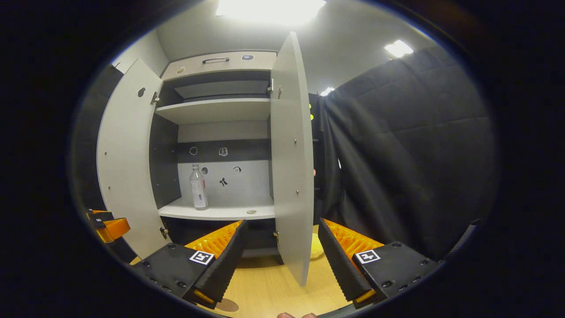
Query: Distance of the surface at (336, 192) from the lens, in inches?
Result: 44.9 inches
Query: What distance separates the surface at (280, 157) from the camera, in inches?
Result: 14.2 inches
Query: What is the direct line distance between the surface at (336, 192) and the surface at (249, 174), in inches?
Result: 32.1 inches
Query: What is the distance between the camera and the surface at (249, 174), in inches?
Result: 27.0 inches
